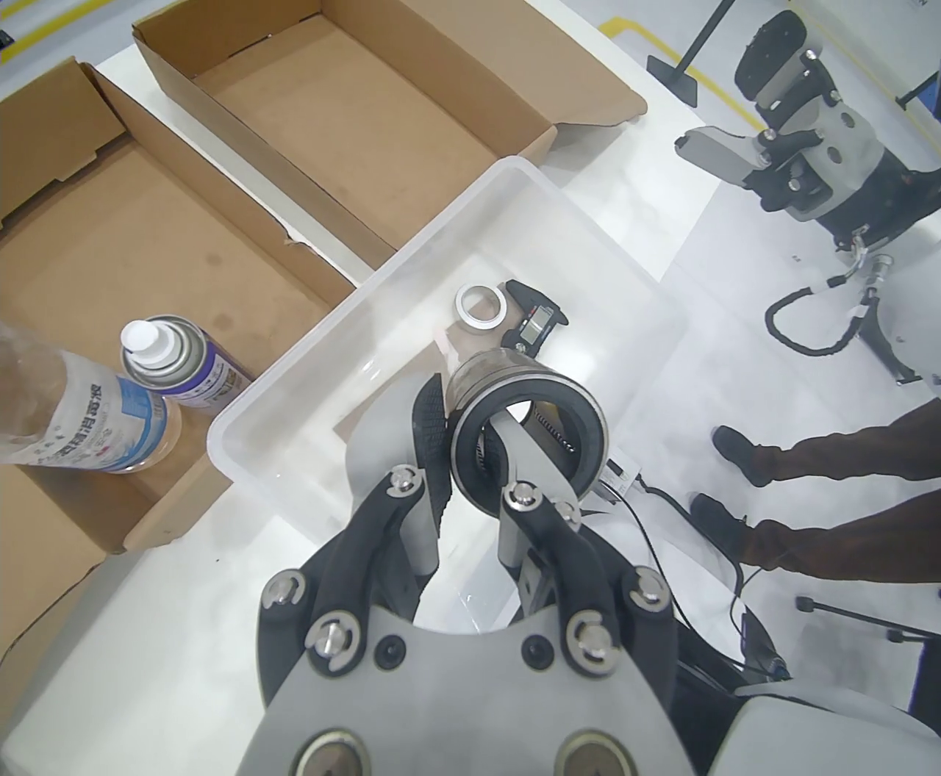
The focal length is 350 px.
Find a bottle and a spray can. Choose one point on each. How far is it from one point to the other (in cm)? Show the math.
Bottle: at (103, 429), depth ≈ 17.8 cm
Spray can: at (167, 354), depth ≈ 17.6 cm
Gap across the image ≈ 5.7 cm
Depth gap = 17.8 - 17.6 = 0.2 cm
Distance = sqrt(gap across the image^2 + depth gap^2) = sqrt(5.7^2 + 0.2^2) = 5.7 cm
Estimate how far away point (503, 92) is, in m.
0.33
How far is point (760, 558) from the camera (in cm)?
96.2
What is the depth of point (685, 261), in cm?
139.6
